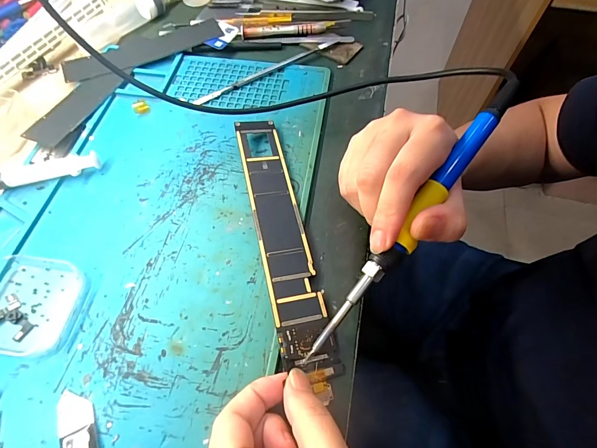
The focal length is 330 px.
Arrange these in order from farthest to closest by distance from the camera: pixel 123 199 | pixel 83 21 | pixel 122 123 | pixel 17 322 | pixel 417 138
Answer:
pixel 83 21 → pixel 122 123 → pixel 123 199 → pixel 17 322 → pixel 417 138

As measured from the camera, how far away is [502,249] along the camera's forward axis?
108.8cm

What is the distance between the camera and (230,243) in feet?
0.827

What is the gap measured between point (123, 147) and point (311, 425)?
0.270m

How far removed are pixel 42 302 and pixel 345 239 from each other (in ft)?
0.715

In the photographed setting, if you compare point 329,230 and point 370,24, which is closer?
point 329,230

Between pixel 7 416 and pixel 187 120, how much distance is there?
251 mm

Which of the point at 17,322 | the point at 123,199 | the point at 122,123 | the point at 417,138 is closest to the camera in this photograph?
the point at 417,138

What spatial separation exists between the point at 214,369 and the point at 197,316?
0.036 meters

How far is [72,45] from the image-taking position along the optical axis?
14.20 inches

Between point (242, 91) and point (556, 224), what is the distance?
1.116 meters

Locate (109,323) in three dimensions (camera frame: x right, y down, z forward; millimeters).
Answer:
(-128, 67, 225)

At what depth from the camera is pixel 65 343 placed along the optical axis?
0.219 meters

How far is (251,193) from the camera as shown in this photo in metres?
0.259

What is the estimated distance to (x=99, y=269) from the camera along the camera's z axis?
0.244 m

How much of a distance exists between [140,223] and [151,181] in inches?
1.62

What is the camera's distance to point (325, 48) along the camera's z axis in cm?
35.4

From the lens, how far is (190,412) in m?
0.199

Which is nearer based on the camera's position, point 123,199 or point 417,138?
point 417,138

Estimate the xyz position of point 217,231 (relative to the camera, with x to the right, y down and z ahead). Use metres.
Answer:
(-0.063, 0.006, 0.258)

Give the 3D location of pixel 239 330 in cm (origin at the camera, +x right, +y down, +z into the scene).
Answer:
(-3.9, 7.1, 22.1)

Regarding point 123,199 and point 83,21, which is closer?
point 123,199

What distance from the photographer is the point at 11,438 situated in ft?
0.636
